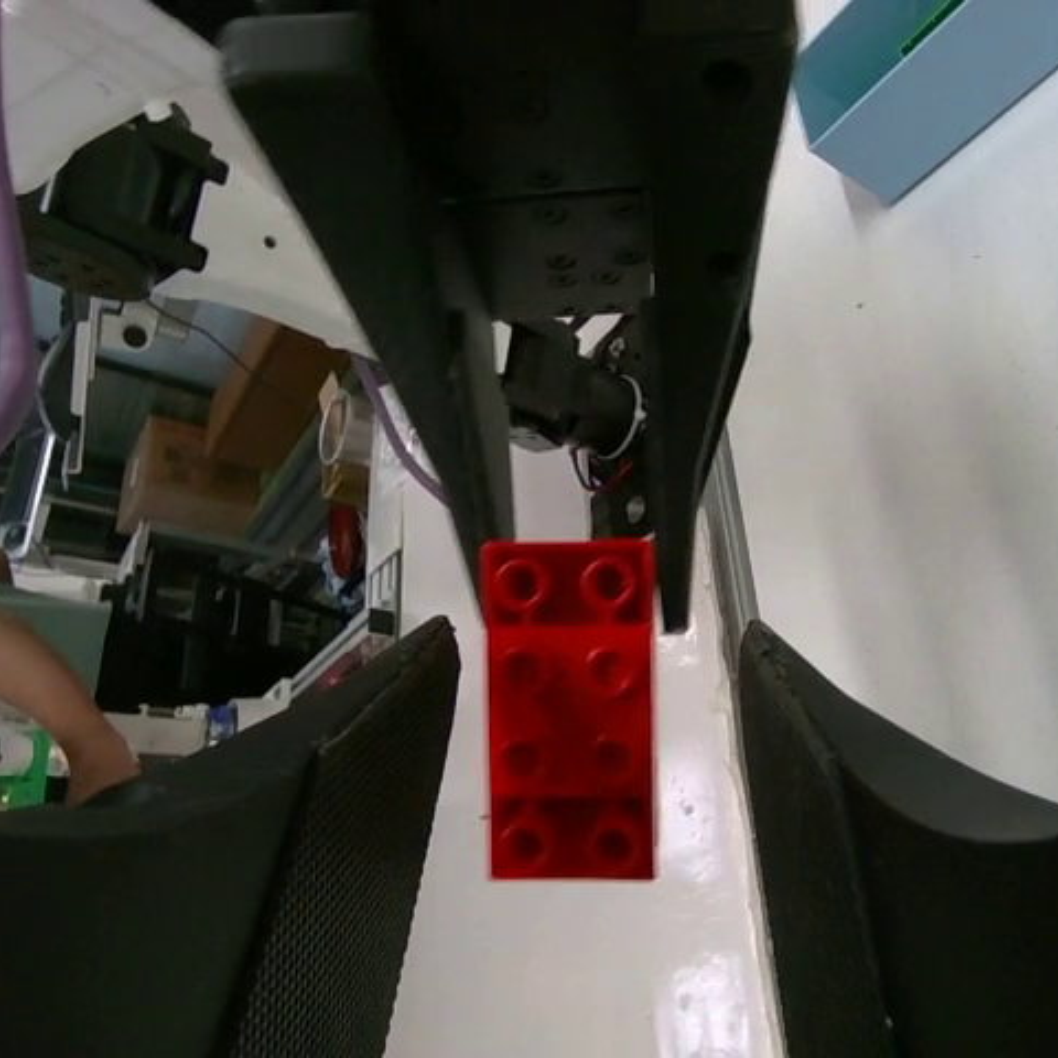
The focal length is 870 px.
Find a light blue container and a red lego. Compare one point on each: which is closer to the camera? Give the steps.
Light blue container: at (884, 111), depth ≈ 44.7 cm
Red lego: at (567, 605), depth ≈ 16.4 cm
Comparison: 16.4 < 44.7
Closer: red lego
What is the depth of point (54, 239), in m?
0.37
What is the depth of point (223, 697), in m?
2.19
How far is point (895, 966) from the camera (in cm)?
6.1
